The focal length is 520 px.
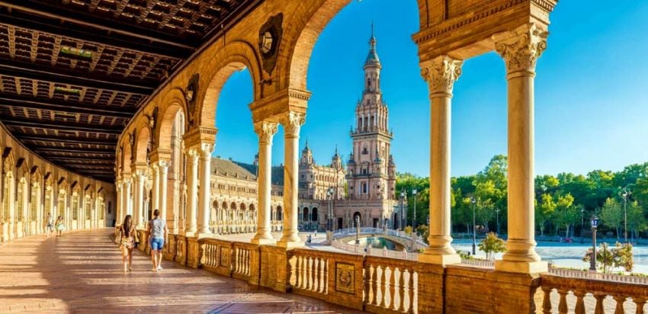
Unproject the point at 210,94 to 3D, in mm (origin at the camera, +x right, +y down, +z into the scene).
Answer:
(-3345, -1823, 15375)

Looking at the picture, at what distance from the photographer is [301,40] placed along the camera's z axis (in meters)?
10.8

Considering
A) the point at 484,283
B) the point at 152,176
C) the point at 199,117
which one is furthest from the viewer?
the point at 152,176

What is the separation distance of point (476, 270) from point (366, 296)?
7.60ft

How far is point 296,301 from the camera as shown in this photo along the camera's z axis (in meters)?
9.21

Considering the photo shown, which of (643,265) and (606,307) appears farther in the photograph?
(643,265)

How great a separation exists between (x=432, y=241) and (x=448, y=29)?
2948 millimetres

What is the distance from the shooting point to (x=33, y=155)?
34.4m

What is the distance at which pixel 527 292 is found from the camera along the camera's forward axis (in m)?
6.02

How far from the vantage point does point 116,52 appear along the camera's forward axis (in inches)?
610

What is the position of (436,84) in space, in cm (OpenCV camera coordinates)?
(162, -105, 755)

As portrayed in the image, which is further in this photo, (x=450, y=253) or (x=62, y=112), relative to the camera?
(x=62, y=112)

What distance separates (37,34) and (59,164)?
106 feet

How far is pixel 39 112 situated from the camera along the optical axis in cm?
2323

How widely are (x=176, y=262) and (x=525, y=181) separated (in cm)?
1283

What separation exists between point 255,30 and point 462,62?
6.28m

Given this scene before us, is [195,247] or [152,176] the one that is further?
[152,176]

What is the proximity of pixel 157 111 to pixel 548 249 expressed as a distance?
213 feet

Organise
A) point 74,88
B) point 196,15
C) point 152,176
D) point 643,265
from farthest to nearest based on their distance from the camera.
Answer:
point 643,265, point 152,176, point 74,88, point 196,15

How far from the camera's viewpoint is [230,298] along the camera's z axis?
9.40m

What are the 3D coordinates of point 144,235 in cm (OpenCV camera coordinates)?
(-771, 335, 2248)

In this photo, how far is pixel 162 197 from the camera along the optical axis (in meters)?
19.7

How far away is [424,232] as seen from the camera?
78.6m
